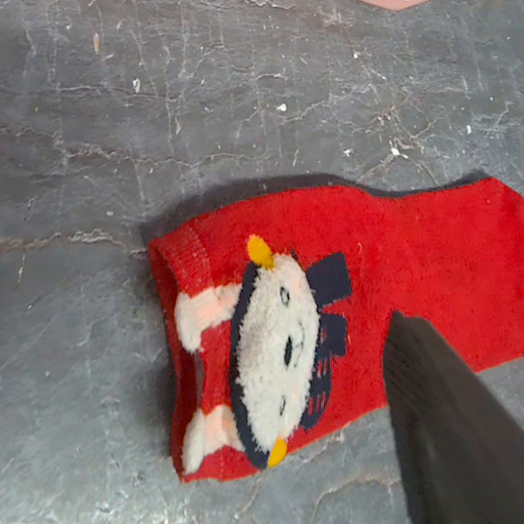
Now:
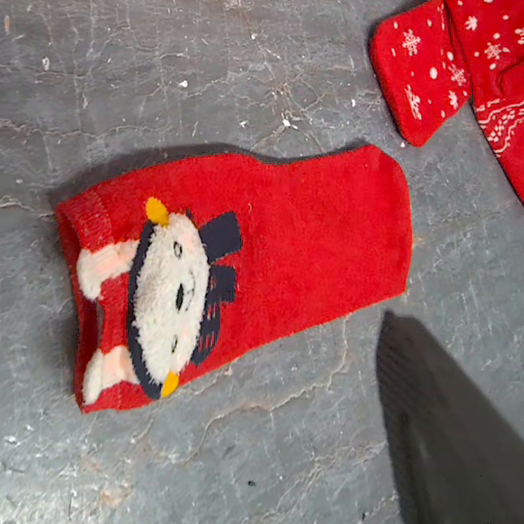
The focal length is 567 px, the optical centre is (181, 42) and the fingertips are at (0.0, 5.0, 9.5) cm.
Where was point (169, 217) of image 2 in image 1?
[274, 259]
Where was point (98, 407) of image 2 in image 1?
[200, 475]
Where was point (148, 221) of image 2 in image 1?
[251, 263]
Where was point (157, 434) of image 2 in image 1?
[262, 507]
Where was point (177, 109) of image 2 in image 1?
[275, 135]
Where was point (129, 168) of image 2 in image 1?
[226, 200]
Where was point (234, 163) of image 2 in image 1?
[340, 196]
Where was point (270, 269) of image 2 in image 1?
[383, 319]
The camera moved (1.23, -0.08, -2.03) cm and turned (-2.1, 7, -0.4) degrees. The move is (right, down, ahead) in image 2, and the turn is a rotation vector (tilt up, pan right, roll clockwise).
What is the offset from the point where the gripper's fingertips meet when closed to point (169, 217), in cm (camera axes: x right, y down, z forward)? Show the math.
Match in image 1: (274, 259)
Lens distortion: small
With the camera's turn undone = (274, 259) rotated by (2.1, -7, 0.4) degrees = (202, 233)
Shift in x = 202 - 169 = 33 px
Pixels from centre = 202 - 181 = 21 px
Depth = (focal length * move right - pixels from centre * move ahead) / shift = (567 * 1.23 - 21 * (-2.03)) / 33 = (697.41 - (-42.63)) / 33 = 740.04 / 33 = 22.4 cm
Right of the camera ≈ -0.5 cm
Down from the camera ≈ 6.5 cm
Offset = (right, down, depth) - fingertips = (-0.5, 6.5, 22.4) - (0.0, 5.0, 9.5) = (-0.5, 1.5, 12.9) cm
Would the fingertips close on that exact spot? no
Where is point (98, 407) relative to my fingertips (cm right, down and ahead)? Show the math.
Match in image 1: (200, 475)
Lens distortion: small
With the camera's turn undone = (200, 475) rotated by (2.1, -7, 0.4) degrees = (128, 444)
Shift in y = 444 - 407 = 37 px
Pixels from centre = 444 - 42 = 402 px
Depth = (focal length * move down - pixels from centre * move ahead) / shift = (567 * (-0.08) - 402 * (-2.03)) / 37 = (-45.36 - (-816.06)) / 37 = 770.7 / 37 = 20.8 cm
Right of the camera ≈ -3.0 cm
Down from the camera ≈ 12.6 cm
Offset = (right, down, depth) - fingertips = (-3.0, 12.6, 20.8) - (0.0, 5.0, 9.5) = (-3.0, 7.6, 11.3) cm
Would the fingertips close on that exact spot? no
